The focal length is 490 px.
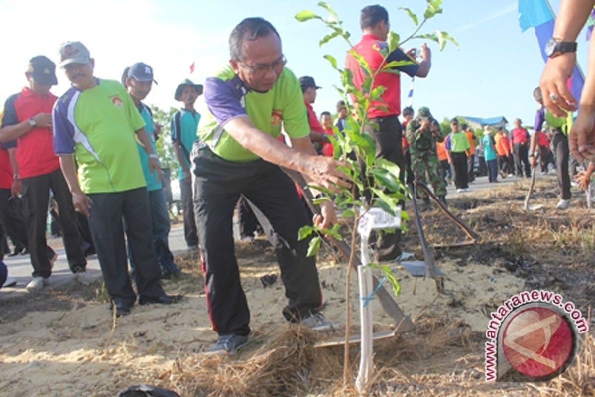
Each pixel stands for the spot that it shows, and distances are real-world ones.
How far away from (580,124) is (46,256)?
184 inches

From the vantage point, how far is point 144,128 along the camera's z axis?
414 cm

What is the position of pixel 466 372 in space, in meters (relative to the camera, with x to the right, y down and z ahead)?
(0.72, 0.74, 2.08)

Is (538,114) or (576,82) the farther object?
(538,114)

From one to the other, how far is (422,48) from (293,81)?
6.71ft

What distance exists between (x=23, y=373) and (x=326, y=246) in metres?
2.75

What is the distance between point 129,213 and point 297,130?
1.76 metres

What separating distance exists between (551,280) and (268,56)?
8.28ft

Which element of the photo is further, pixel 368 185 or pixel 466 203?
pixel 466 203

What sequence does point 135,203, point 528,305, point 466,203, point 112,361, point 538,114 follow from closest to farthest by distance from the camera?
point 528,305 → point 112,361 → point 135,203 → point 538,114 → point 466,203

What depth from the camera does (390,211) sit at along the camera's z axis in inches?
66.6

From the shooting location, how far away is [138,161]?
3.81 m

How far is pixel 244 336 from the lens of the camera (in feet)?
9.29

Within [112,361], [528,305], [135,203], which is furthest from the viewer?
[135,203]

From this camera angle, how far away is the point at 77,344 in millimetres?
3111

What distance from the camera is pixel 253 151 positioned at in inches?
84.8

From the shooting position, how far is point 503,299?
10.5 ft

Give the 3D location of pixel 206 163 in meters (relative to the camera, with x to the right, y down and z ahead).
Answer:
(-0.51, -0.20, 2.76)

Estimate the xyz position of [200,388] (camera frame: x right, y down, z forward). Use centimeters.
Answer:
(-45, 89, 229)

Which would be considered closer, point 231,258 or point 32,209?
point 231,258

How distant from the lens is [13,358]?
2986mm

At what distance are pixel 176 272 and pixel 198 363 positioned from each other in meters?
2.49

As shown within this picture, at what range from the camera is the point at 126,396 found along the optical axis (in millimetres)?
2068
